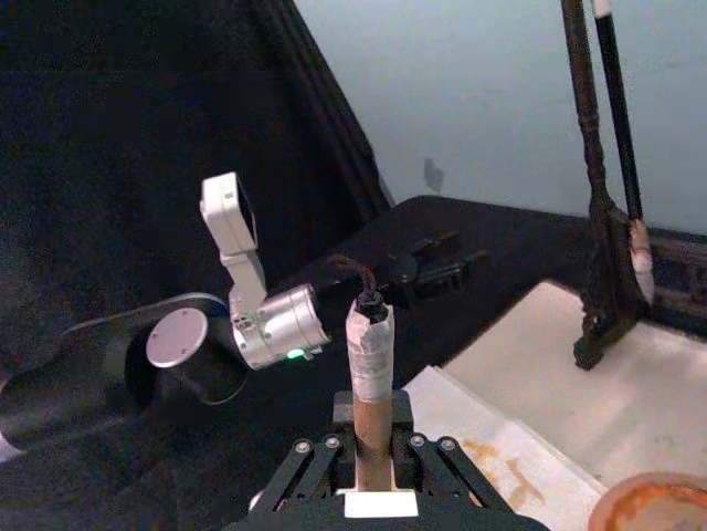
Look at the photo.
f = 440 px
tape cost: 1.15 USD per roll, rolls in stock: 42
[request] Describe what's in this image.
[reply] A gripper holds an upright brown stick wrapped in whitish tape, with a black and silver robot arm on the left, dark cloth behind it, and a stained white sheet and part of a round dish on the right.
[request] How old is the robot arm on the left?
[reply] Can't tell from a photo.
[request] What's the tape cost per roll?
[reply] The tape costs 1.15 USD per roll.
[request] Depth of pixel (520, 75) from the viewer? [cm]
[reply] The depth is 53.3 centimeters.
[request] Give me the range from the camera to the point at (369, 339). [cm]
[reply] The depth is 12.0 centimeters.
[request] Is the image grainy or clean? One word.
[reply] Grainy
